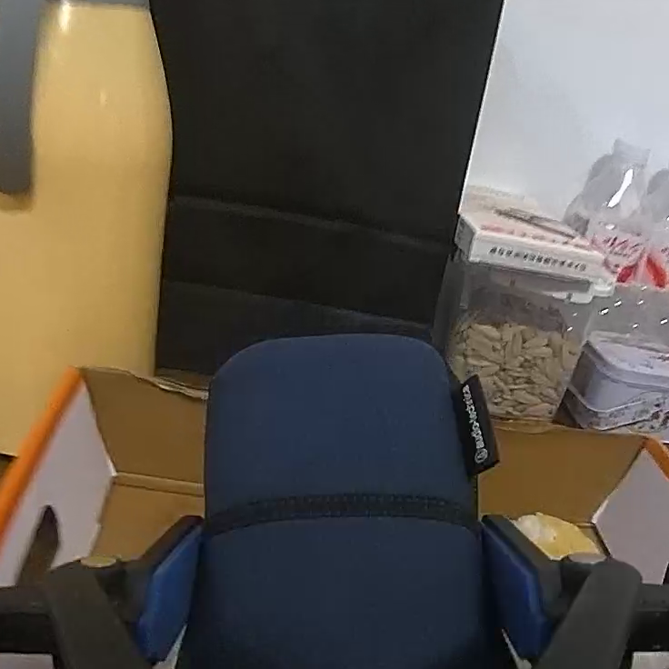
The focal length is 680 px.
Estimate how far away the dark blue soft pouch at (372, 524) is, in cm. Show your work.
True size ≈ 5.8 cm
Edges: (202, 529), (480, 522)
Size in pixels = √((480 − 202)² + (529 − 522)²) = 278 px
Distance from the camera = focal length × true size / size in pixels = 680 × 5.8 / 278 = 14.2 cm
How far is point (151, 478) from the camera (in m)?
0.360
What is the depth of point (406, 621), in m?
0.121
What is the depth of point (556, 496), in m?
0.387
